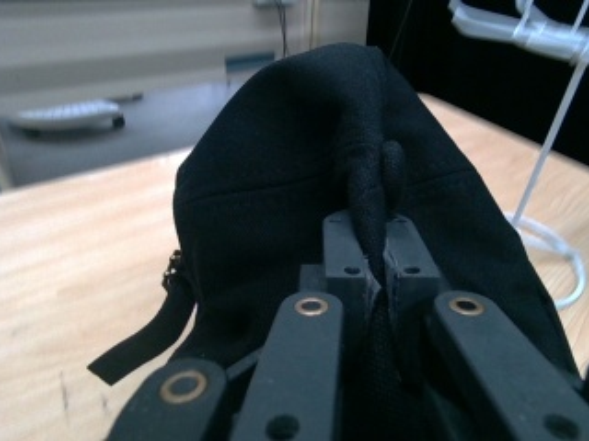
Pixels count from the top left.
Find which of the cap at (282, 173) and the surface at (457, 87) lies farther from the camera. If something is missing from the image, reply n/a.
the surface at (457, 87)
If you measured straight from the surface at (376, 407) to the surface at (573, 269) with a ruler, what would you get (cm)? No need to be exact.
about 39 cm
